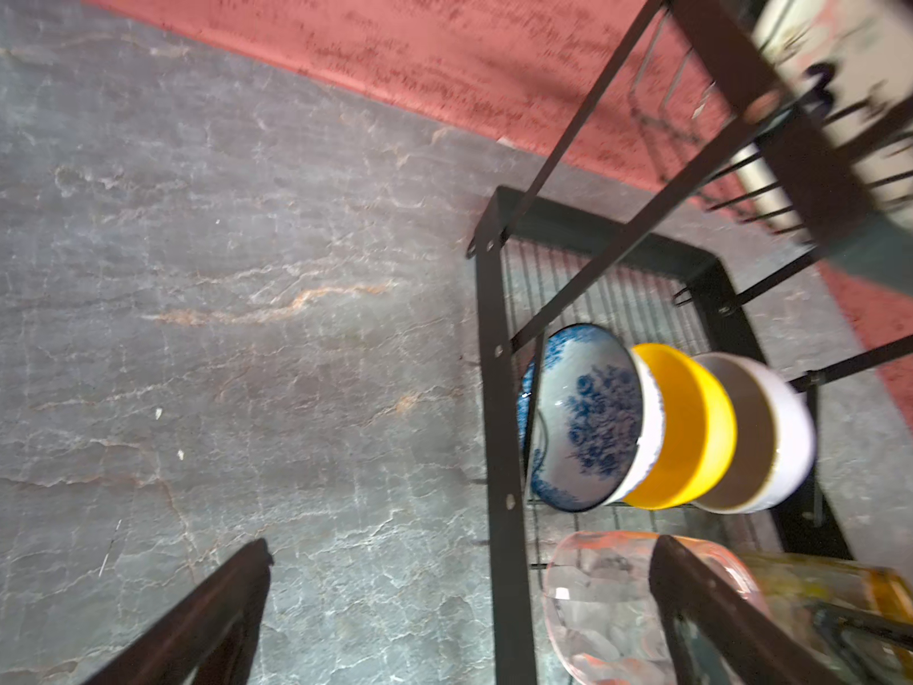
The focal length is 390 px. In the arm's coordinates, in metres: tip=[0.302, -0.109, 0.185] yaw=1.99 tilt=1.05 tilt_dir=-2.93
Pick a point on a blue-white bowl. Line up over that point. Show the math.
Blue-white bowl: at (598, 431)
Spot straight below the gripper: (357, 583)
Error right in the image: about 0.161 m
Error up in the image: about 0.090 m
Image right, in the arm's axes = (cos(yaw), sin(yaw)) = (cos(1.99), sin(1.99)) = (-0.407, 0.913)
Image up, in the arm's axes = (-sin(yaw), cos(yaw)) = (-0.913, -0.407)
Move = error right * image right + error up * image up = 0.161 * (-0.407, 0.913) + 0.090 * (-0.913, -0.407) = (-0.148, 0.110) m
Goal = tip + move = (0.302, -0.109) + (-0.148, 0.110) = (0.154, 0.001) m
Distance to move = sqrt((-0.148)^2 + 0.110^2) = 0.184 m
Lined up already (within 0.02 m)? 0.184 >= 0.02, so no
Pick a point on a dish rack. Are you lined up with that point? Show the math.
Dish rack: at (621, 295)
Spot straight below the gripper: (357, 583)
Error right in the image: about 0.263 m
Error up in the image: about 0.264 m
Image right, in the arm's axes = (cos(yaw), sin(yaw)) = (cos(1.99), sin(1.99)) = (-0.407, 0.913)
Image up, in the arm's axes = (-sin(yaw), cos(yaw)) = (-0.913, -0.407)
Move = error right * image right + error up * image up = 0.263 * (-0.407, 0.913) + 0.264 * (-0.913, -0.407) = (-0.348, 0.133) m
Goal = tip + move = (0.302, -0.109) + (-0.348, 0.133) = (-0.046, 0.024) m
Distance to move = sqrt((-0.348)^2 + 0.133^2) = 0.373 m
Lined up (within 0.02 m)? 0.373 >= 0.02, so no
